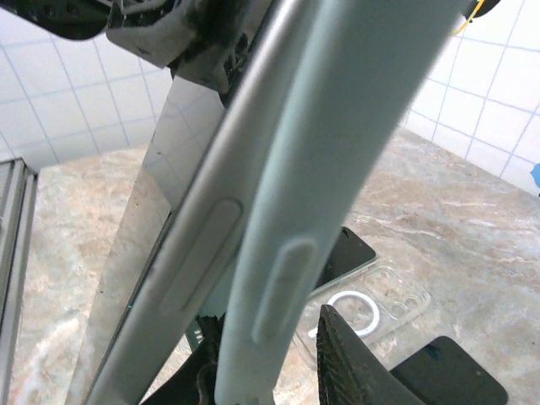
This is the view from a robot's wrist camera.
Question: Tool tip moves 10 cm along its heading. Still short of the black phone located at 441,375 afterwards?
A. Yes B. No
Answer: A.

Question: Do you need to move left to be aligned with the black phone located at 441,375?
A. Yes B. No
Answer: B.

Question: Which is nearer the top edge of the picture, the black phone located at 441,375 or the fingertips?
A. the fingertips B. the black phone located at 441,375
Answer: A.

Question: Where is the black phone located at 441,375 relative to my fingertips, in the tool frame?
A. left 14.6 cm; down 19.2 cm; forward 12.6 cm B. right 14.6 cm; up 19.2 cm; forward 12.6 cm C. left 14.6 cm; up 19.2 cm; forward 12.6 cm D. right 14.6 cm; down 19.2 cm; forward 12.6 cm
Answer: D.

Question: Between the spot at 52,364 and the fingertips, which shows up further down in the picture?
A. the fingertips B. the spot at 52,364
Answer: B.

